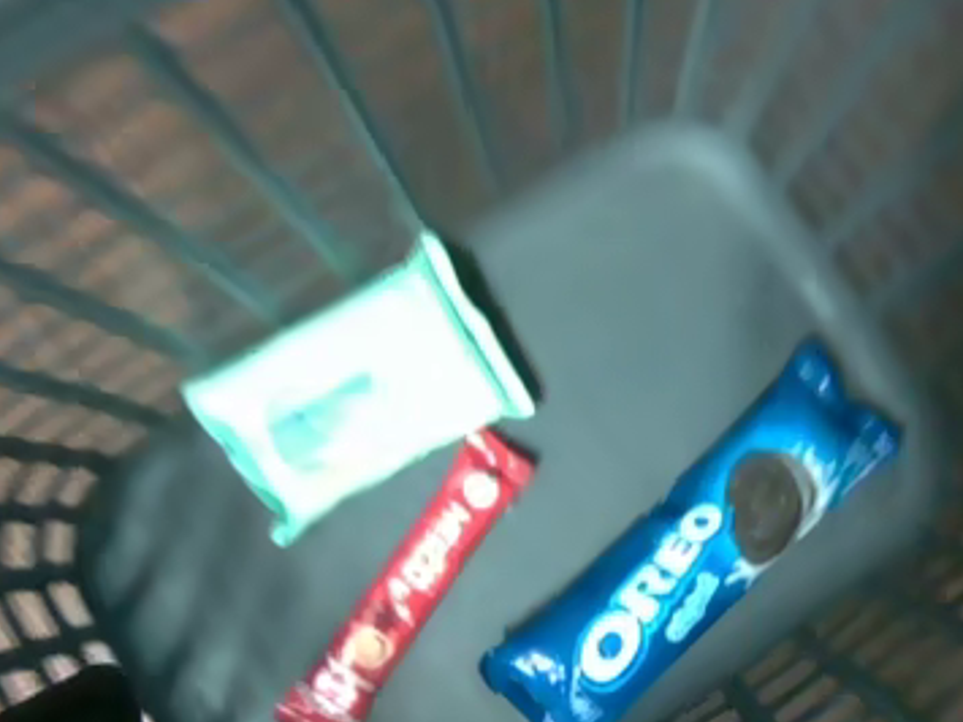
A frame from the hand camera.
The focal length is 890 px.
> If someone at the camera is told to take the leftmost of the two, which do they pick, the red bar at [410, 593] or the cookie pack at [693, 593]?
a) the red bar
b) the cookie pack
a
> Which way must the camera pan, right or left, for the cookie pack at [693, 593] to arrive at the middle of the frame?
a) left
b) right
b
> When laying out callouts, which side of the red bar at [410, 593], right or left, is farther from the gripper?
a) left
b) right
a
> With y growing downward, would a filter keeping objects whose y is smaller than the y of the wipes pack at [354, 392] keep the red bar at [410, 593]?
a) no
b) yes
a
